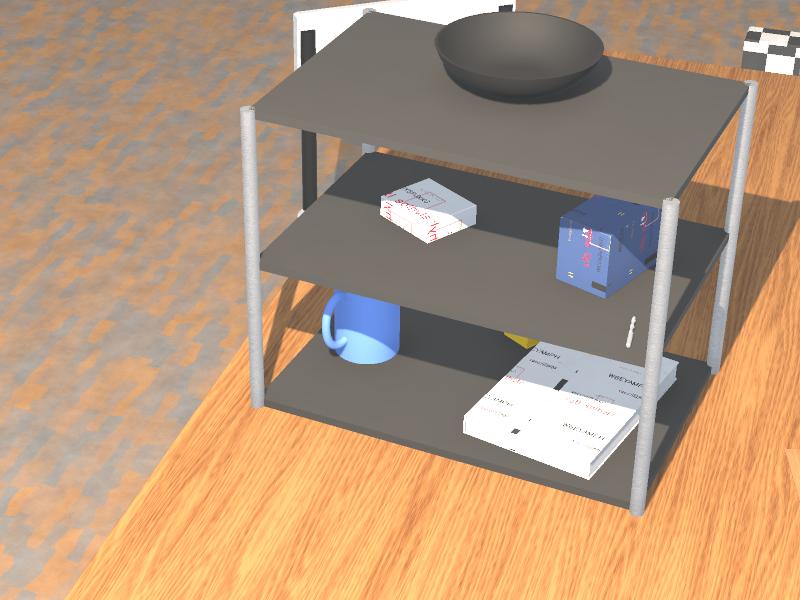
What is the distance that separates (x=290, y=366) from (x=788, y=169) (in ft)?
2.950

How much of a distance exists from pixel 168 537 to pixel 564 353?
54.0 centimetres

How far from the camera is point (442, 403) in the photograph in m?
2.026

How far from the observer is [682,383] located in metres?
2.068

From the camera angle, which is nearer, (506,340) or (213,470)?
(213,470)

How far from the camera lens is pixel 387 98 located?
186.1 cm

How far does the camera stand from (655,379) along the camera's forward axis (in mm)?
1775

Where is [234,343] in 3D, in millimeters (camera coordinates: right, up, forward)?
(-353, -93, 3693)

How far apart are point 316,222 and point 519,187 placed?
0.259 m

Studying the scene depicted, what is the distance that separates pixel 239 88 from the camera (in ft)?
15.682

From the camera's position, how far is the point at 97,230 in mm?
4097

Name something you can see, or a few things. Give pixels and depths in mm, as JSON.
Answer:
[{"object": "bowl", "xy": [518, 53], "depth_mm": 1942}]

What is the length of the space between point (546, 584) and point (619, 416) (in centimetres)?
26.9

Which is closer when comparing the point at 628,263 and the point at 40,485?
the point at 628,263

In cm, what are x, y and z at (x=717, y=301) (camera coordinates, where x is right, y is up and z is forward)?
(37.7, -0.2, 205.3)

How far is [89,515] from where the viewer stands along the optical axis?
125.82 inches

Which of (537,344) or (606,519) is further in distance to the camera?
(537,344)

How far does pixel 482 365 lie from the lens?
82.46 inches
